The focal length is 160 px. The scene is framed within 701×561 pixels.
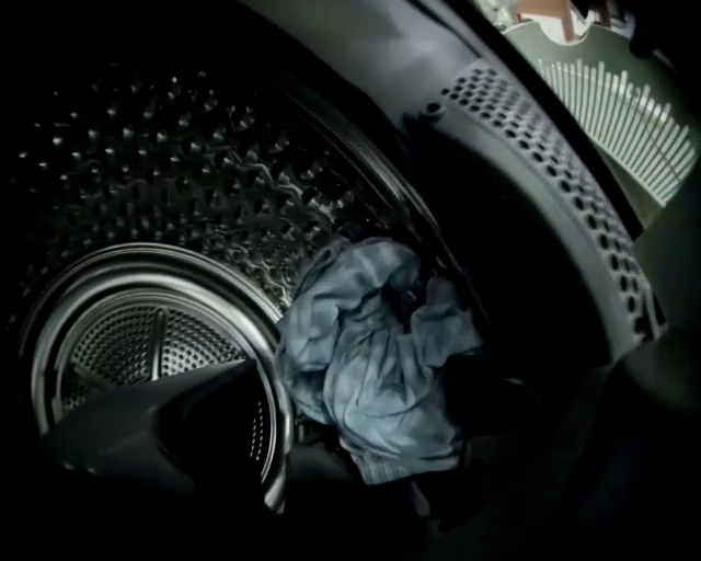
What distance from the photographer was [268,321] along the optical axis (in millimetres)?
296

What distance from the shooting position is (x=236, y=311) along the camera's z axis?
27.4 cm

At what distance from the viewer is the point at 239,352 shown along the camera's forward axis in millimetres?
261
